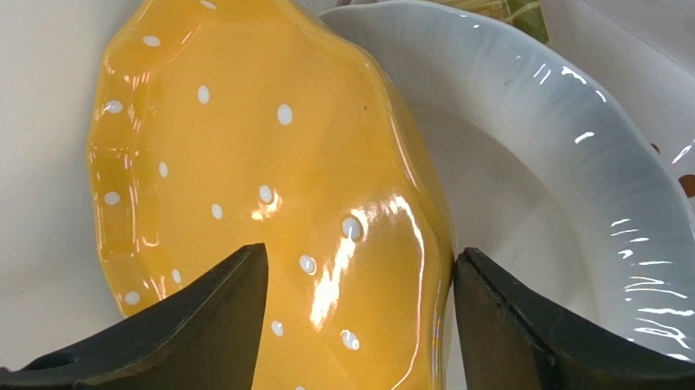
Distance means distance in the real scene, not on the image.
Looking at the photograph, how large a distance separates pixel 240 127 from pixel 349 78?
0.195ft

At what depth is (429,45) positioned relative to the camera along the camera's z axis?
16.3 centimetres

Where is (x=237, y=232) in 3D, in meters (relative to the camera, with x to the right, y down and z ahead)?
(-0.042, 0.015, 0.212)

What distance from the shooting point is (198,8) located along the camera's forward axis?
19.3 cm

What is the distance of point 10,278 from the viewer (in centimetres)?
25.6

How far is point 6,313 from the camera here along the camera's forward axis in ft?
0.837

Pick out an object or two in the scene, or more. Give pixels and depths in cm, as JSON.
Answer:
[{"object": "white ribbed plate", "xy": [585, 186], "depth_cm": 15.1}, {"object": "yellow scalloped plate", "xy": [257, 186], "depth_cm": 20.1}]

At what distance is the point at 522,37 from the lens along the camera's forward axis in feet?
0.484

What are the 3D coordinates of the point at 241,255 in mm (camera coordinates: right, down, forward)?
(-26, 15, 136)

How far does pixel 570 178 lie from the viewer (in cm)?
15.3

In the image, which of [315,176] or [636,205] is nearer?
[636,205]

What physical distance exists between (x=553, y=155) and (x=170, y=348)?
0.385 feet

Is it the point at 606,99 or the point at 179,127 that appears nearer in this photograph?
the point at 606,99

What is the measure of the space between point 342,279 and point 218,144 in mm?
75

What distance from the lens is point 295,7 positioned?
0.164 meters

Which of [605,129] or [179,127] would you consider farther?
[179,127]

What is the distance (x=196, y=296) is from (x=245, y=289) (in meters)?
0.021

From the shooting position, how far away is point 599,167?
145 mm
